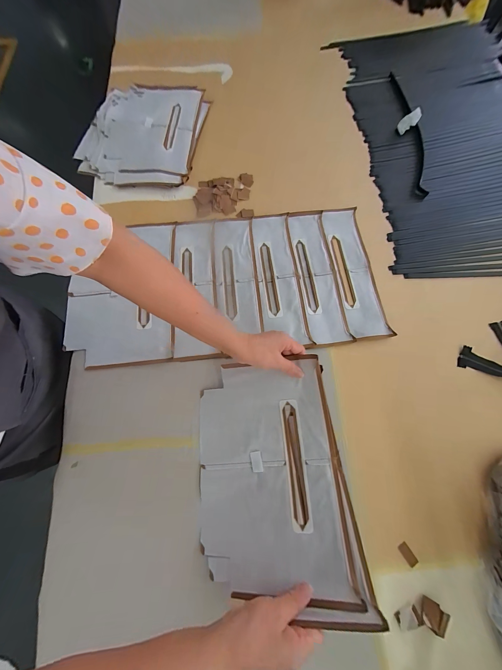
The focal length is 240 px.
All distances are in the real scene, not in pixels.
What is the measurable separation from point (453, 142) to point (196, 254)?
77.7 cm

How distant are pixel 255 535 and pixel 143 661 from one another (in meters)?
0.17

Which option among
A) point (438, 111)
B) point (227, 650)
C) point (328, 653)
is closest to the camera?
point (227, 650)

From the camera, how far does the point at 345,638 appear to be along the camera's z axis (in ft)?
1.20

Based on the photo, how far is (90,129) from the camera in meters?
0.66

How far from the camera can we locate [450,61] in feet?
2.38

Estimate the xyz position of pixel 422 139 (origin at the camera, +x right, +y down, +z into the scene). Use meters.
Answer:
(0.481, -0.547, 0.664)

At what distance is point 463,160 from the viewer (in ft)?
2.10

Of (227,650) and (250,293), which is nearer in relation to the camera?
(227,650)

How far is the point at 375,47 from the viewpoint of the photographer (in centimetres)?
78.4

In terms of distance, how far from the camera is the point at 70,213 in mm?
228

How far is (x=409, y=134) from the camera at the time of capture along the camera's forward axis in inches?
26.15

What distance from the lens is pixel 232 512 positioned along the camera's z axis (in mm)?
401

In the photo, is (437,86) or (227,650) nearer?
(227,650)

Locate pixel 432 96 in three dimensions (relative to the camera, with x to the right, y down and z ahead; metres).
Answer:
(0.534, -0.699, 0.695)

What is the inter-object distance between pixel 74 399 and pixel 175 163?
0.62m

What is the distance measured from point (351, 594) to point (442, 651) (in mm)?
193

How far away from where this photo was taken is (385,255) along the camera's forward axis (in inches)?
22.05

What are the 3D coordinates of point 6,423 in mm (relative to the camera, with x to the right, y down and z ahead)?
(-265, 96, 256)

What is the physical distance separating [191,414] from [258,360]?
19.7 centimetres

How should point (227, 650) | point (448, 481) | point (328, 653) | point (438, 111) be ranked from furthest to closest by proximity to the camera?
point (438, 111), point (448, 481), point (328, 653), point (227, 650)

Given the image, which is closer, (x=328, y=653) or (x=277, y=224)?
(x=328, y=653)

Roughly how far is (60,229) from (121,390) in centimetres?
33.2
